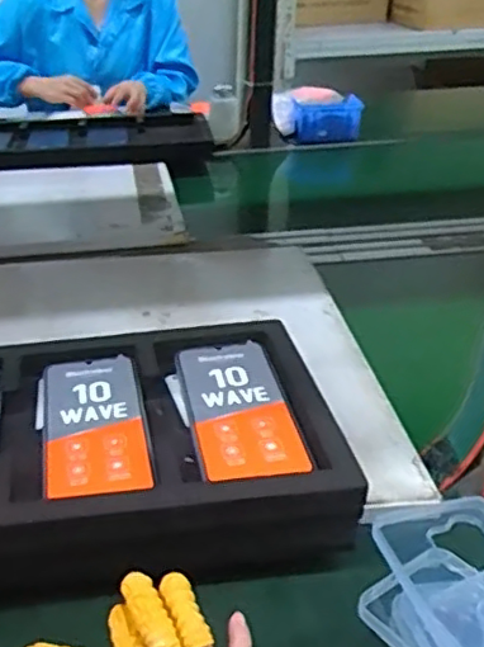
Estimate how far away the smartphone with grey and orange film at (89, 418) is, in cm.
56.3
